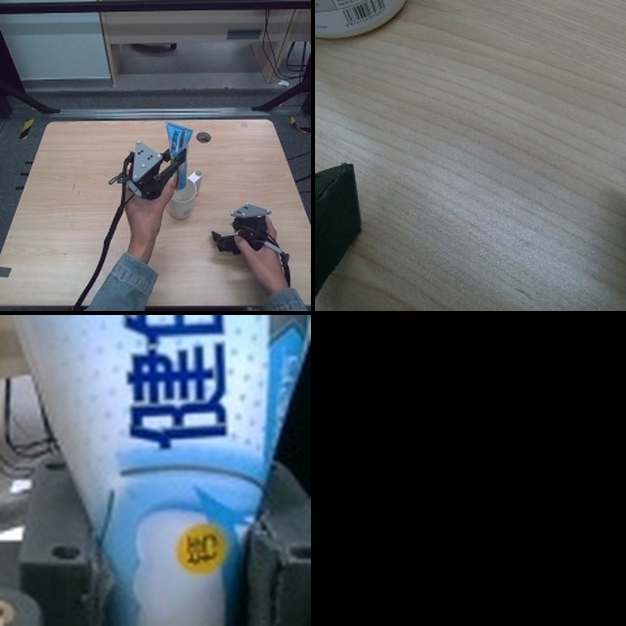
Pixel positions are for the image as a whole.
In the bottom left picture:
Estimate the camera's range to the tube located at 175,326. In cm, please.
7.9
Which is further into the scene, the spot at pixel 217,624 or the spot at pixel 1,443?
spot at pixel 1,443
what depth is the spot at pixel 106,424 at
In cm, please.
8.2
